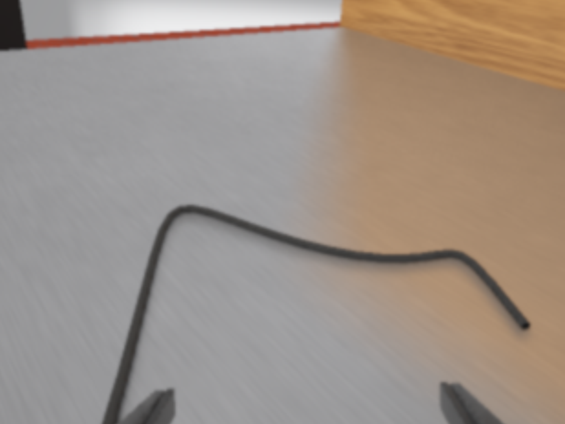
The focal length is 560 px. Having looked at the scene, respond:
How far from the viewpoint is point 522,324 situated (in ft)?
0.827

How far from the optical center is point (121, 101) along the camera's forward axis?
51.1 cm

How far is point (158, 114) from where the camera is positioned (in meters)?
0.486

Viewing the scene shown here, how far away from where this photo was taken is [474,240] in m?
0.322

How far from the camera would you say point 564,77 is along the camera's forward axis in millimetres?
632

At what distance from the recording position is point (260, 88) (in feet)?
1.874
